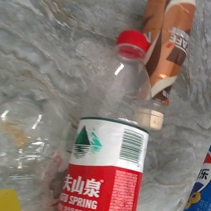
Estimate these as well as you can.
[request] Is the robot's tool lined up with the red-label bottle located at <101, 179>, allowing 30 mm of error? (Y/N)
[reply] N.
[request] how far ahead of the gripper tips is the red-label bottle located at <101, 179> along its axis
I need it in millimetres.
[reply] 74
